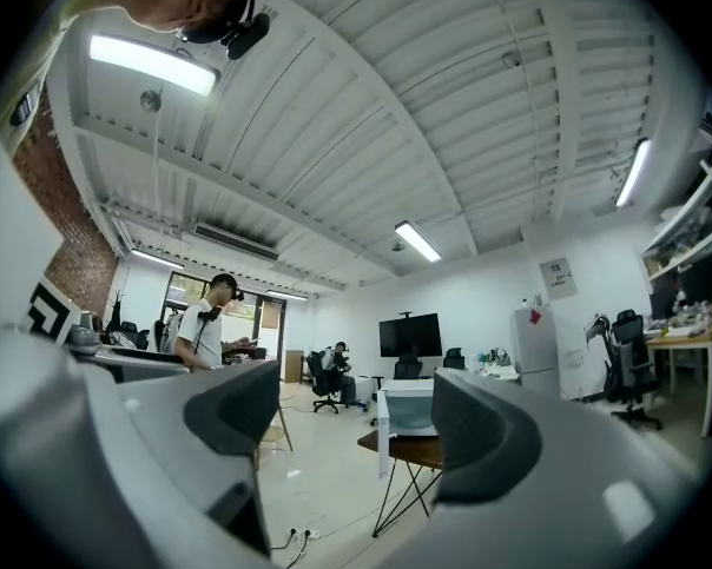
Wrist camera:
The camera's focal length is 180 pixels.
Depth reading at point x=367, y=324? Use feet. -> 15
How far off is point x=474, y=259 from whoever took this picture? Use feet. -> 11
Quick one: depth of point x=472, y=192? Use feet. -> 7
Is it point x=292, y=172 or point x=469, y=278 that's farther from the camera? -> point x=469, y=278
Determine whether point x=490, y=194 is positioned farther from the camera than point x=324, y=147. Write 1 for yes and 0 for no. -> 1
